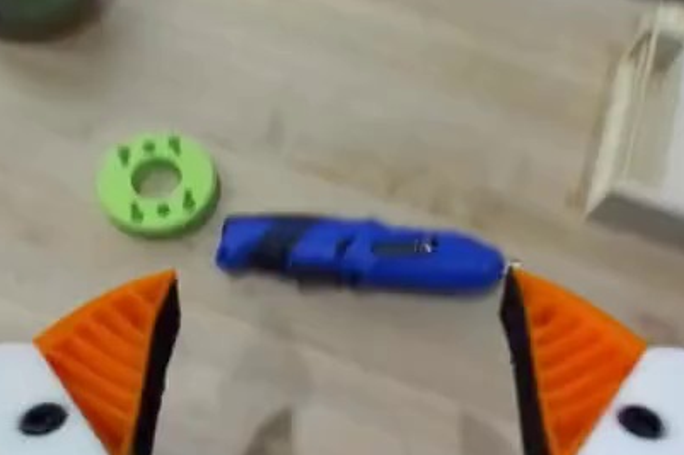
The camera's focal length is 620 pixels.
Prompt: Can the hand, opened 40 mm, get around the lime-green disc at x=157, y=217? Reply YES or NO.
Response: NO

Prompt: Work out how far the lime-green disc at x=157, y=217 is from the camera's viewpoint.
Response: It's about 460 mm away.

